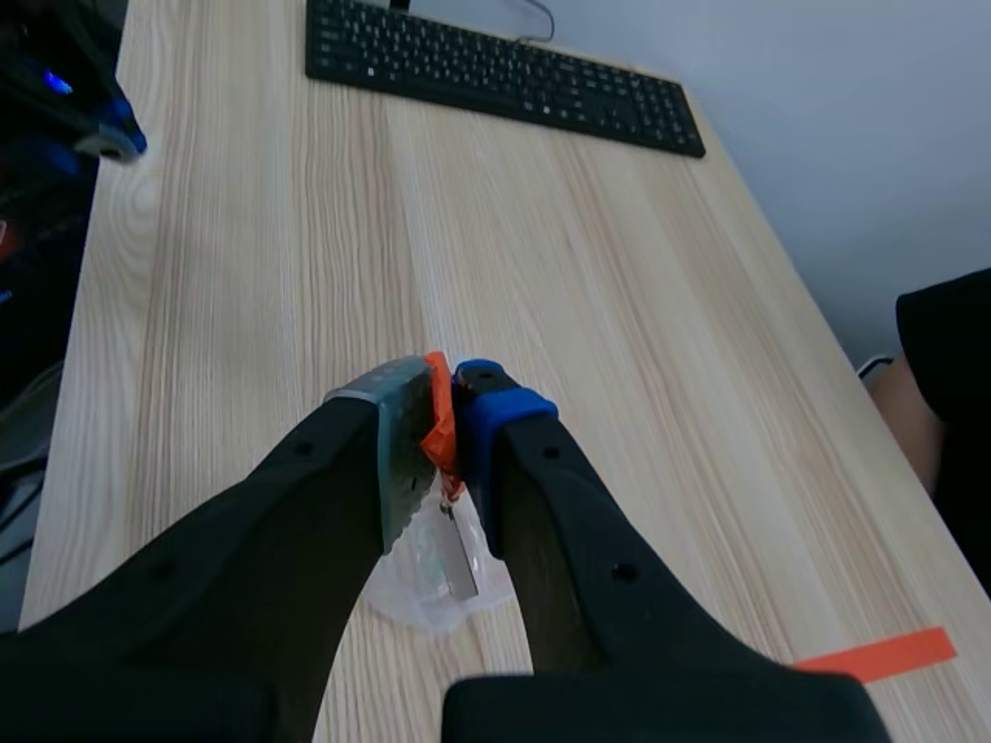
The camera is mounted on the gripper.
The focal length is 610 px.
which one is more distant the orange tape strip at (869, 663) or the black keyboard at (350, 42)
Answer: It's the black keyboard.
